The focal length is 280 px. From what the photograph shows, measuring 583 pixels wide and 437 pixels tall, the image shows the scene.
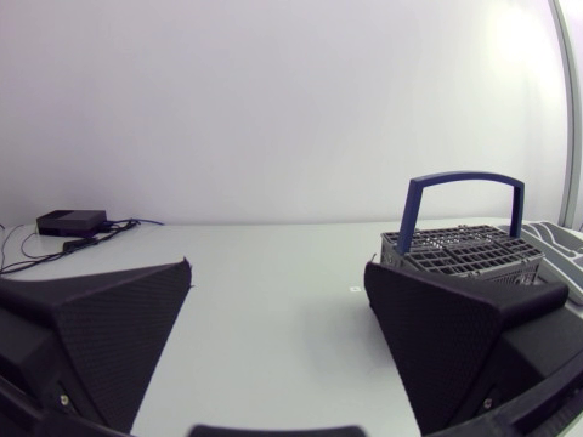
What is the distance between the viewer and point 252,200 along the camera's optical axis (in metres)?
0.797

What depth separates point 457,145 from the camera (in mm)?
794

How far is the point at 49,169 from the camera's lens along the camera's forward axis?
705 millimetres

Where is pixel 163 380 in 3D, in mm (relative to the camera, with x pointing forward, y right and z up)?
(247, -140, -186)

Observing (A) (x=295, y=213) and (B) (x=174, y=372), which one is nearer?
(B) (x=174, y=372)

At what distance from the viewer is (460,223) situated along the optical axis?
2.567 ft

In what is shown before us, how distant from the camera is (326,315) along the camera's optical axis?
391 mm

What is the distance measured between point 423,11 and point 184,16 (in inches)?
30.93

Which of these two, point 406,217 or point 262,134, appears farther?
point 262,134

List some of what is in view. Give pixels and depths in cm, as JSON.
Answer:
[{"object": "basket", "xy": [460, 248], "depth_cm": 31.1}]

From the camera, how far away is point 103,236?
0.651 metres

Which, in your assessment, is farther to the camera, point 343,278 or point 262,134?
point 262,134

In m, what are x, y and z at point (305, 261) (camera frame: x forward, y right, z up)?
(0.570, 0.029, -0.090)

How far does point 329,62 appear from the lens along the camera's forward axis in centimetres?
69.8

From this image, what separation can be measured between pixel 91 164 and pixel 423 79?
111.7cm

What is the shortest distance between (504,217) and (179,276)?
122.4cm

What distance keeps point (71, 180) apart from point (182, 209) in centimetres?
45.0

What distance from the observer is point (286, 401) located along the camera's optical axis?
23.9cm
